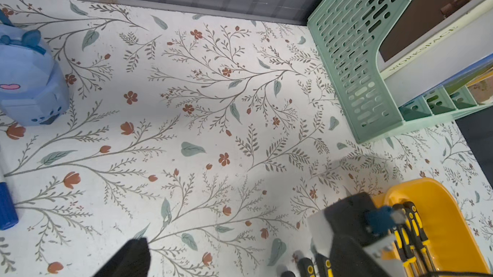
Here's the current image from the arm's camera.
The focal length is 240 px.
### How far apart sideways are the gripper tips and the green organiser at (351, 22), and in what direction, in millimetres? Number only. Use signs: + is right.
192

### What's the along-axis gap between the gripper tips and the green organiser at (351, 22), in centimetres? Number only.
36.2

